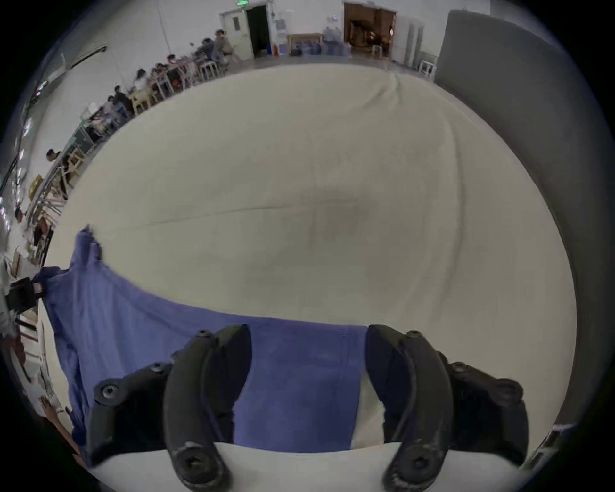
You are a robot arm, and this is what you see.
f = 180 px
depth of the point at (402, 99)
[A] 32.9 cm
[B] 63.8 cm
[A] 32.9 cm

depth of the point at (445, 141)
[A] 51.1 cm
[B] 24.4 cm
[B] 24.4 cm

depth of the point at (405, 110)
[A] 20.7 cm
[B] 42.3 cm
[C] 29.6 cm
[C] 29.6 cm

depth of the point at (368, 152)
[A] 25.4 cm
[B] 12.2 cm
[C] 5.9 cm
[A] 25.4 cm

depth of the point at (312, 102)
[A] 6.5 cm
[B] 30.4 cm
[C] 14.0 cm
[B] 30.4 cm

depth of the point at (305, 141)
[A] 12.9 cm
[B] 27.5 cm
[B] 27.5 cm

